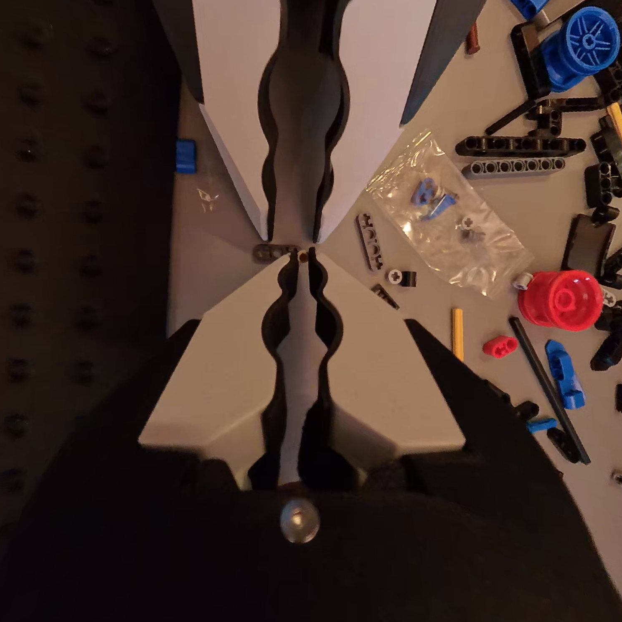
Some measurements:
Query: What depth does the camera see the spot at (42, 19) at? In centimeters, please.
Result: It's roughly 11.9 centimeters from the lens.
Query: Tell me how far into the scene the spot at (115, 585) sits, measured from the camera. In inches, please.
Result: That's 1.8 inches.
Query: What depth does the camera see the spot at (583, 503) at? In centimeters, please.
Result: Estimated at 20.6 centimeters.
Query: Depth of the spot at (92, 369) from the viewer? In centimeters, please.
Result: The spot at (92, 369) sits about 13.6 centimeters away.
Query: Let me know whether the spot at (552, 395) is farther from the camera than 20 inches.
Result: no
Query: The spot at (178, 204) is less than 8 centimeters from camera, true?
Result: no
